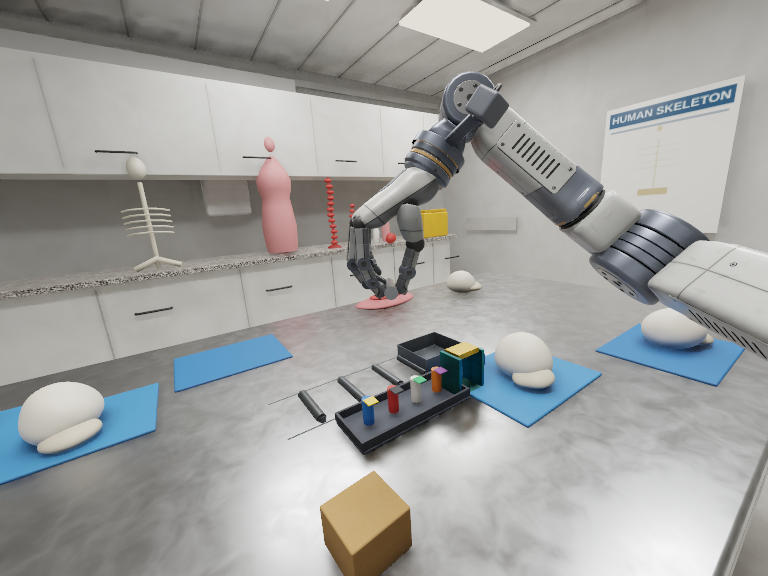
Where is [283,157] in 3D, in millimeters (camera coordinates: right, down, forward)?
(-1065, -1383, 3316)

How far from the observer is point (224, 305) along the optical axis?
311.4 cm

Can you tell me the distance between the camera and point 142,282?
2721mm

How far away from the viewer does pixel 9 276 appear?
9.977 ft

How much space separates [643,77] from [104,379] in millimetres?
5029

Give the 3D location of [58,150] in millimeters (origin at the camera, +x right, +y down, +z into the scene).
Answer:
(-2493, -1053, 2397)

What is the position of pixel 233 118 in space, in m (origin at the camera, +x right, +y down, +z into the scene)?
(-1.446, -1.629, 3.007)

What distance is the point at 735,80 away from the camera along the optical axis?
274.8cm

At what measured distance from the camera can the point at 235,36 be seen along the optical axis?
3373 millimetres

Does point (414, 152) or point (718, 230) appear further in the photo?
point (718, 230)

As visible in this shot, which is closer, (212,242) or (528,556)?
(528,556)

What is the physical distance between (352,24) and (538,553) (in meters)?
4.284

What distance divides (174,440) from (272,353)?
442 mm

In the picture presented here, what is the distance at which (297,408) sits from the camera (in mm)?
817

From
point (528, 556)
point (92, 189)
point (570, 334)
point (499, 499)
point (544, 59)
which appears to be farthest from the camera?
point (544, 59)

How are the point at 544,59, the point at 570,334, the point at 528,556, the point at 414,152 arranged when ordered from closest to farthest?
the point at 414,152
the point at 528,556
the point at 570,334
the point at 544,59

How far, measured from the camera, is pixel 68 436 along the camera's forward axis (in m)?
0.700

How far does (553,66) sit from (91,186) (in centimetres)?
557.6

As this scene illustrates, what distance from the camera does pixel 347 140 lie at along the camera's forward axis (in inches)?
144.98

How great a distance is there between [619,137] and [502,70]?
2.064 m

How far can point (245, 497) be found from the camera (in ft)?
1.847

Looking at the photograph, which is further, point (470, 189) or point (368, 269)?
point (470, 189)

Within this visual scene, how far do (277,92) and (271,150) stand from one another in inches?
22.78
